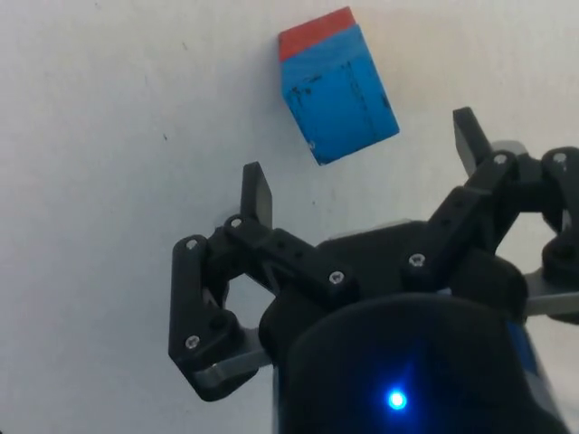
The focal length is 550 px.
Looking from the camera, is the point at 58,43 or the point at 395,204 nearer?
the point at 58,43

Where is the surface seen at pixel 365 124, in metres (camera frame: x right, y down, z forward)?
(0.040, -0.055, 0.298)

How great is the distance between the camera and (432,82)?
15.33 inches

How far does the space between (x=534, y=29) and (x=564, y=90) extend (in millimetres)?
54

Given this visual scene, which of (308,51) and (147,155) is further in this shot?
(147,155)

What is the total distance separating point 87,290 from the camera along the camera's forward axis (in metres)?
0.490

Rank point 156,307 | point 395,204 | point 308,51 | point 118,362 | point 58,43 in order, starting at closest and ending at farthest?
point 308,51
point 58,43
point 395,204
point 156,307
point 118,362

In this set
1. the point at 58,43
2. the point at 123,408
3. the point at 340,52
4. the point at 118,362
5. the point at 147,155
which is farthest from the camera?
the point at 123,408

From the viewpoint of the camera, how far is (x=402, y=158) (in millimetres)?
422

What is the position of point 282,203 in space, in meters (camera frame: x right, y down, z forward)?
(-0.007, -0.018, 0.442)

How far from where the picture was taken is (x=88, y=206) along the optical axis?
44.2 centimetres

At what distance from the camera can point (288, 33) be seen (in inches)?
14.20

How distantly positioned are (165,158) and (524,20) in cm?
26.9

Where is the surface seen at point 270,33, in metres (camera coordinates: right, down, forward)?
(-0.014, -0.129, 0.369)

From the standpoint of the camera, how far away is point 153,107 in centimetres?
39.7

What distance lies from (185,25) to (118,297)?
0.249 metres

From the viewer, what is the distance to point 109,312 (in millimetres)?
504

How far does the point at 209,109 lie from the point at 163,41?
0.055m

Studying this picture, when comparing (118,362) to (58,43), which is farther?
(118,362)

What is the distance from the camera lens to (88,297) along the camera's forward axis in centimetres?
49.5

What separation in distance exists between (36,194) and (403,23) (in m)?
0.303

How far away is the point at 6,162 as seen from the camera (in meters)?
0.421

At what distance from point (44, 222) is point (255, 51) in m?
0.224
